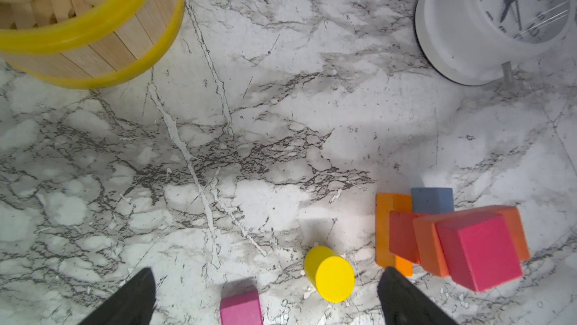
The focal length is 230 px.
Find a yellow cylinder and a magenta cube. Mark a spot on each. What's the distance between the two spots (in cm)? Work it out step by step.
Yellow cylinder: at (330, 274), depth ≈ 16.6 cm
Magenta cube: at (243, 318), depth ≈ 17.0 cm
Offset across the image ≈ 7.2 cm
Depth offset = 17.0 − 16.6 = 0.4 cm
Total distance = √(offset across the image² + depth offset²) = √(7.2² + 0.4²) = 7.2 cm
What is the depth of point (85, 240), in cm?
17.9
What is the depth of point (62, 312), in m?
0.171
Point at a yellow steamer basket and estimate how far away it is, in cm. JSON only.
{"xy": [71, 37], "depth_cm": 13.9}
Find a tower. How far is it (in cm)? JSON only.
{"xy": [453, 242], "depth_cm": 12.1}
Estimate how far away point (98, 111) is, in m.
0.193
